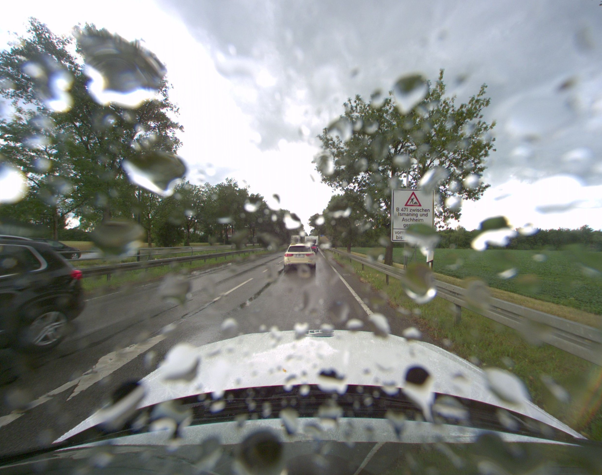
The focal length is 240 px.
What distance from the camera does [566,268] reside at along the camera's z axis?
2315cm

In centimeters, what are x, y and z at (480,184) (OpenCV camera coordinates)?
(1181, -341, 1508)

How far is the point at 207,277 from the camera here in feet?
34.8

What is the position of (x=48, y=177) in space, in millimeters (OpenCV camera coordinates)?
(-23079, -5395, 22838)

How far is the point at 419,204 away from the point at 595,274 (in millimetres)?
21712

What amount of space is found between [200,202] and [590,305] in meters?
52.2

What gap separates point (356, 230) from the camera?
32.9 meters

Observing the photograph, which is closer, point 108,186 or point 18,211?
point 18,211

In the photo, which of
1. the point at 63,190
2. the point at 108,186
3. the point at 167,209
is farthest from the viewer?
the point at 167,209

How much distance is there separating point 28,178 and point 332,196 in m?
34.2

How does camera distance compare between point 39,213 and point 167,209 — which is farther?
point 167,209

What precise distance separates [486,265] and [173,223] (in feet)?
158

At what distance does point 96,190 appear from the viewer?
24.0 m

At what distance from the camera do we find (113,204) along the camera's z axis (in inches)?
1064

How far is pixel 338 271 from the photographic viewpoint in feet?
39.1

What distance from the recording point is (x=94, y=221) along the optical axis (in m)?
26.1

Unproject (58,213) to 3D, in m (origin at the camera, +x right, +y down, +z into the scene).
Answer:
(-22.58, -2.20, 23.13)

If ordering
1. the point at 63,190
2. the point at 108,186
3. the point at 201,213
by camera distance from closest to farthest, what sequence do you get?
the point at 63,190, the point at 108,186, the point at 201,213

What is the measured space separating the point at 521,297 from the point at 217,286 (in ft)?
44.3

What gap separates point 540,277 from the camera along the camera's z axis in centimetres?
1835

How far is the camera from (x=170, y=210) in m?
37.7

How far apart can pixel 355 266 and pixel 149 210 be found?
107 ft

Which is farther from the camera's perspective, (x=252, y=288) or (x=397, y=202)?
(x=397, y=202)
